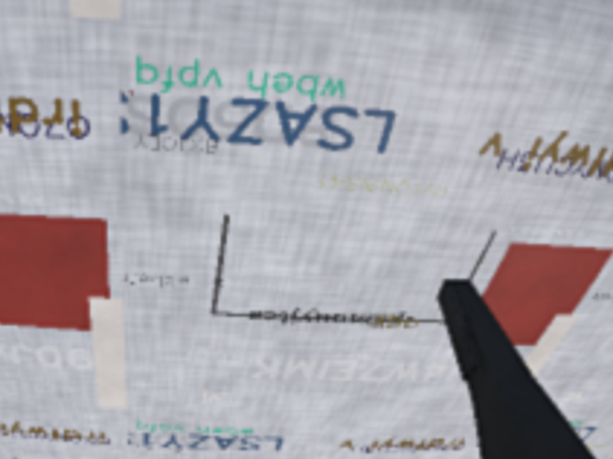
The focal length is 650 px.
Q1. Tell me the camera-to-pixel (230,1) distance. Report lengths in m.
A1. 0.324

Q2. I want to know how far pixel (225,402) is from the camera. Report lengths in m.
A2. 0.595

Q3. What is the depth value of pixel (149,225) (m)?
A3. 0.427

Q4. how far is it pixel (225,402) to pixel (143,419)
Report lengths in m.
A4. 0.087

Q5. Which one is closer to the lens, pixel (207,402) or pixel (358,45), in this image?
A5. pixel (358,45)

